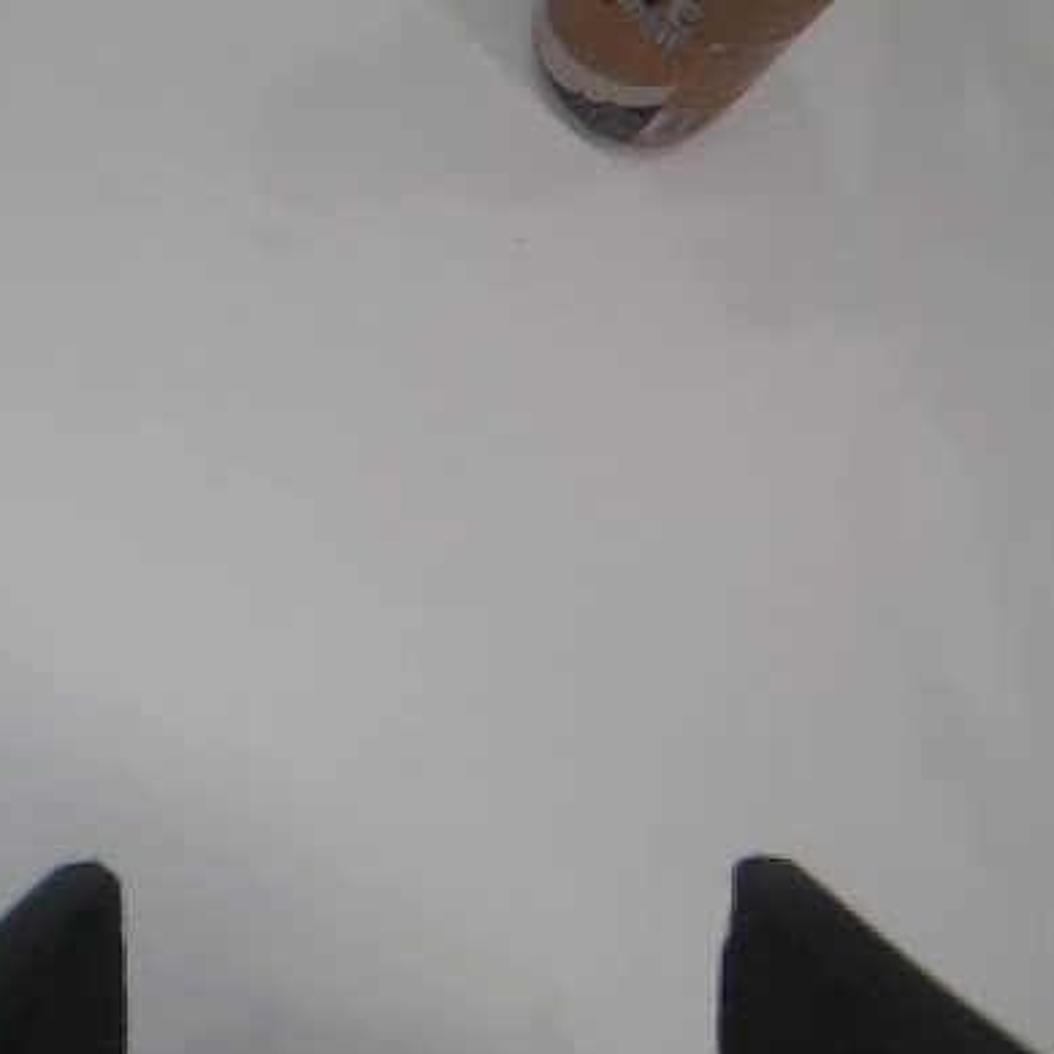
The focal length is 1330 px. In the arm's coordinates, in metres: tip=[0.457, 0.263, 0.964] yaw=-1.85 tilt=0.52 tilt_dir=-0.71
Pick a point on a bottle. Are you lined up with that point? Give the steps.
Bottle: pixel (646, 69)
Spot straight below the gripper: (219, 824)
Gap right in the picture ≈ 0.089 m
Gap up in the picture ≈ 0.173 m
Picture right, in the arm's axes = (cos(yaw), sin(yaw)) = (cos(-1.85), sin(-1.85)) = (-0.276, -0.961)
Picture up, in the arm's axes = (-sin(yaw), cos(yaw)) = (0.961, -0.276)
Move = gap right × picture right + gap up × picture up = 0.089 × (-0.276, -0.961) + 0.173 × (0.961, -0.276) = (0.142, -0.133) m
New position = tip + move = (0.457, 0.263) + (0.142, -0.133) = (0.599, 0.130) m
Distance to move = √(0.142² + (-0.133)²) = 0.195 m
Lined up (within 0.02 m)? 0.195 ≥ 0.02, so no
